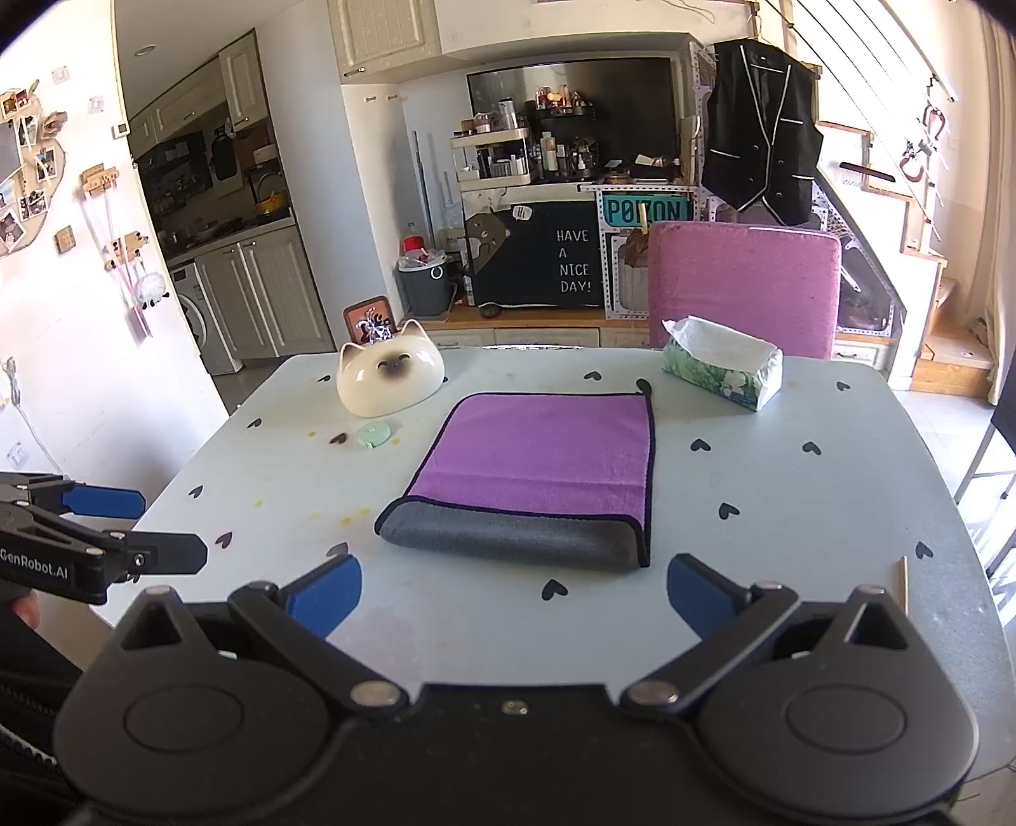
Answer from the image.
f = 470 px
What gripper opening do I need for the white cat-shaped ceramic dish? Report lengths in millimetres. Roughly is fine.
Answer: 111 mm
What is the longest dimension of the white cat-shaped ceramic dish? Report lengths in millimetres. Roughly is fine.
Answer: 171 mm
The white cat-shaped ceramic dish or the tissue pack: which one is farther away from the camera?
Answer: the white cat-shaped ceramic dish
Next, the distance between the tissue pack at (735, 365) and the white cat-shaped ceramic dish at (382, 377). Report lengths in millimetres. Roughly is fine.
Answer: 511 mm
